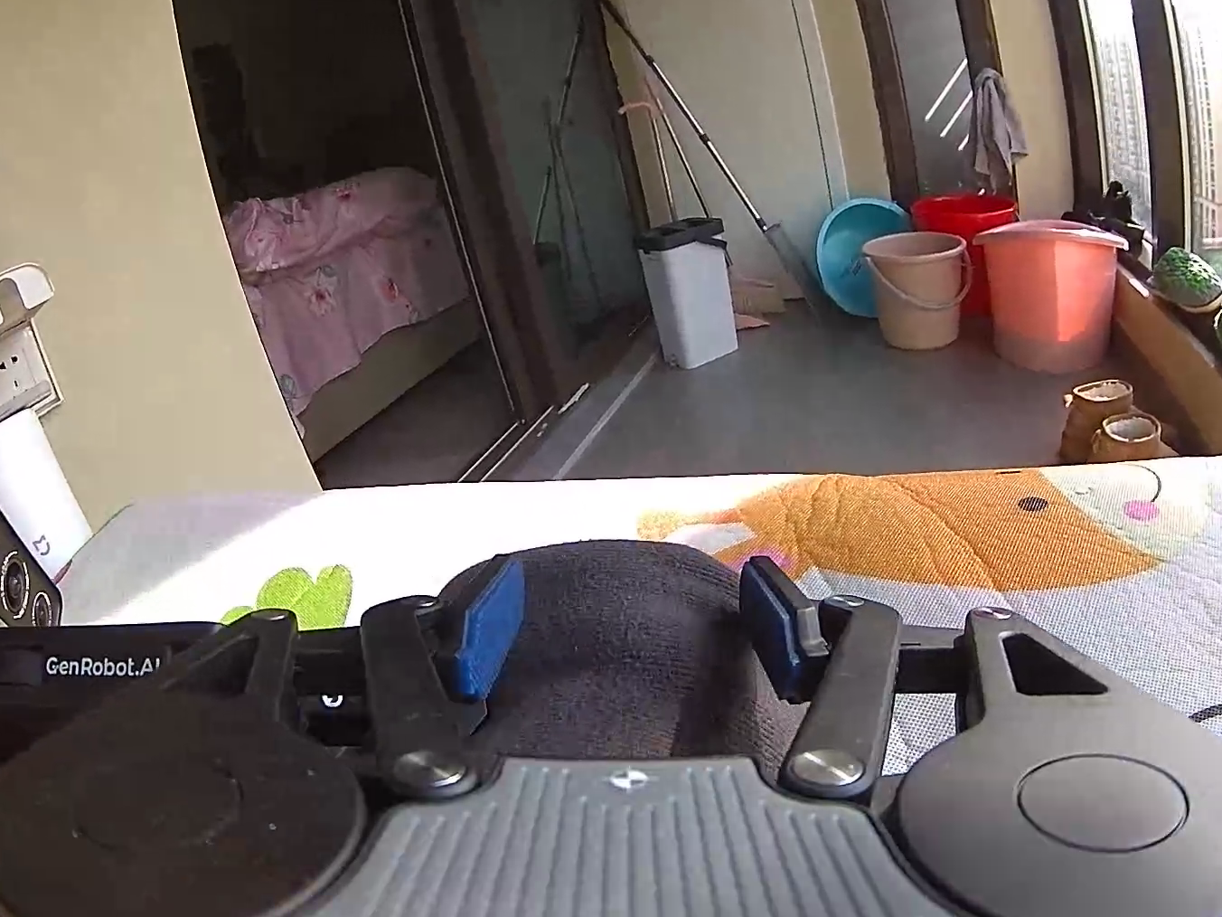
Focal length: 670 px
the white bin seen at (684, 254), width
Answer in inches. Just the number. 8.7
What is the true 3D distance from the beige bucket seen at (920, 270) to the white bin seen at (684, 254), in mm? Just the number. 614
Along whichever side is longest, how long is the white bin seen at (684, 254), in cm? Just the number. 39.4
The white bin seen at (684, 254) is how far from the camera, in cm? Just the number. 173.1
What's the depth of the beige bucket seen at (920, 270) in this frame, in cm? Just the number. 154.2
